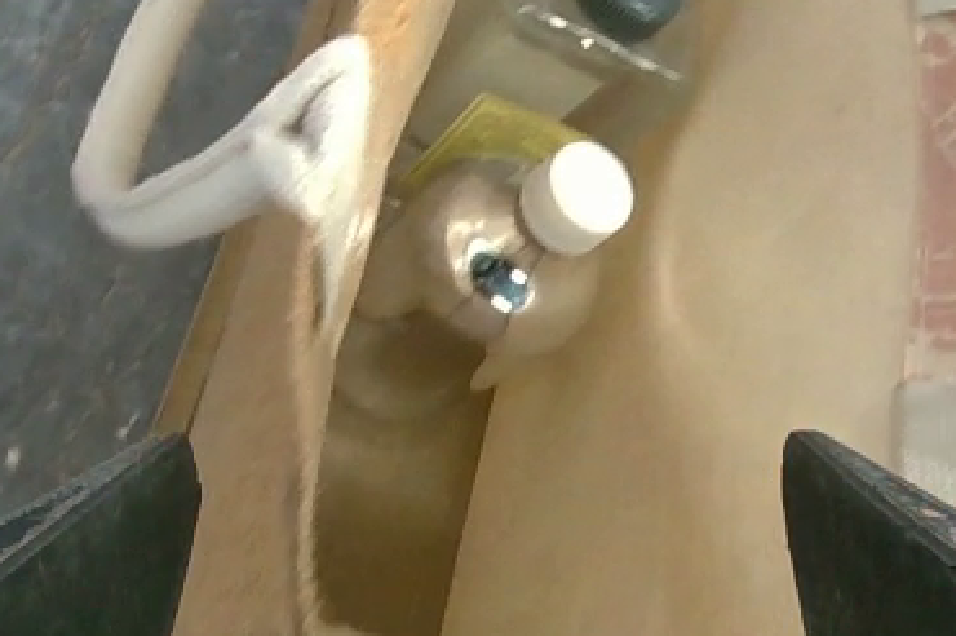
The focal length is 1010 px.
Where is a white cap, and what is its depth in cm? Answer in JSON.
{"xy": [577, 195], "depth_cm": 29.6}
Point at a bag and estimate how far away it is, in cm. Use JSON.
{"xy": [530, 603], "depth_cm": 34.9}
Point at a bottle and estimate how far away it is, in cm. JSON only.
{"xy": [554, 19], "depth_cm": 31.6}
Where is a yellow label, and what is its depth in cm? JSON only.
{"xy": [492, 130], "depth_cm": 36.3}
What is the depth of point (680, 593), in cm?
27.8
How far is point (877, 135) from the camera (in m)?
0.299
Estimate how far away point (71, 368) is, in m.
0.369
